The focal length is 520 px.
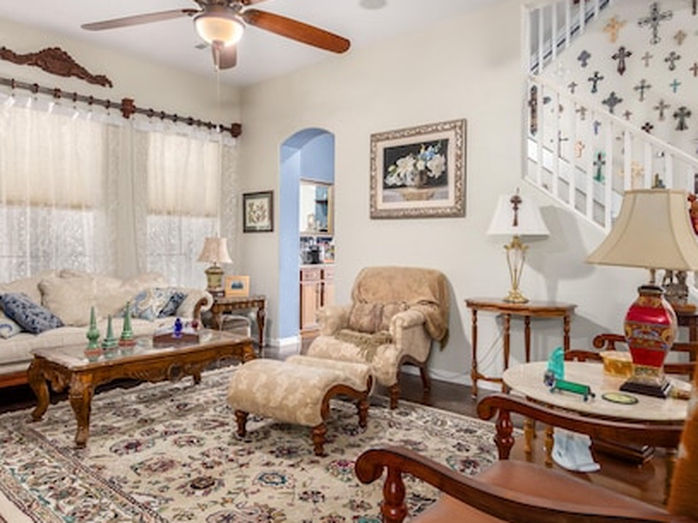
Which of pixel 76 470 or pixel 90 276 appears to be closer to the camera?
pixel 76 470

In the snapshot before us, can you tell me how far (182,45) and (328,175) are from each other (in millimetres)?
2850

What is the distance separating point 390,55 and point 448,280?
7.00ft

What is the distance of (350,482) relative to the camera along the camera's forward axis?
7.93ft

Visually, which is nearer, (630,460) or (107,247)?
(630,460)

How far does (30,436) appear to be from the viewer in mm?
2962

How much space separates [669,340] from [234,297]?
428 cm

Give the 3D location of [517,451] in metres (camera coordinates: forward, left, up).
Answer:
(2.88, -0.91, -1.03)

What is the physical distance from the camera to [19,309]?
12.6 ft

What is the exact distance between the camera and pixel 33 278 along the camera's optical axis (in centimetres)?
434

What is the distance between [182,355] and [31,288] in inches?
74.6

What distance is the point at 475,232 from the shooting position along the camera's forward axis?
4286mm

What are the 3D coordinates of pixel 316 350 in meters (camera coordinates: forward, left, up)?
(3.84, 0.24, -0.65)

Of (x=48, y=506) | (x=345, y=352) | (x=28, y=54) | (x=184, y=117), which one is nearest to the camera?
(x=48, y=506)

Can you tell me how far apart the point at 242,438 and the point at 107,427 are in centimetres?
86

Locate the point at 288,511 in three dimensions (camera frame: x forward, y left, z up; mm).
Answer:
(2163, 248, -1028)

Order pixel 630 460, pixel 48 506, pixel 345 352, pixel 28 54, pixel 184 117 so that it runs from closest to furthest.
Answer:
1. pixel 48 506
2. pixel 630 460
3. pixel 345 352
4. pixel 28 54
5. pixel 184 117

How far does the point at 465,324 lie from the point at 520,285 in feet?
1.88

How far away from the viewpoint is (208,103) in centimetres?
590

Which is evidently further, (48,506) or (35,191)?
(35,191)

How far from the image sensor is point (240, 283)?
18.7 feet

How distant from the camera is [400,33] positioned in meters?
4.65

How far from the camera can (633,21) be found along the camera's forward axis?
14.4 ft
